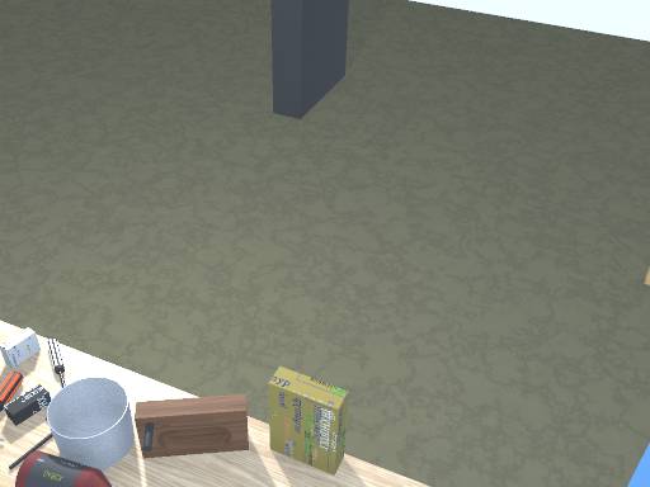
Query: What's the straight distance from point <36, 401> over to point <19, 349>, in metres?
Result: 0.114
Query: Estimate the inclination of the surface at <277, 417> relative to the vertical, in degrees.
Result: 0
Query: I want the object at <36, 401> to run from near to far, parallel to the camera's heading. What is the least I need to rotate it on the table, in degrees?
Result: 40
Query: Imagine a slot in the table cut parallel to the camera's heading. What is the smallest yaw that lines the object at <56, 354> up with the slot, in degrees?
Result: 28
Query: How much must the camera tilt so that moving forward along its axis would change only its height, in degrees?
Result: 52
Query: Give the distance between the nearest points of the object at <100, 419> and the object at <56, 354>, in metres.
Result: 0.025
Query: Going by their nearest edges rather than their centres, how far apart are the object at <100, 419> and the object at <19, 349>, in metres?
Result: 0.161
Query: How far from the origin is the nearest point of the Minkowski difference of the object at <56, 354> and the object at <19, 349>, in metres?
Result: 0.012
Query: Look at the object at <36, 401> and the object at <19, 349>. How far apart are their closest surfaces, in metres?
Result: 0.080
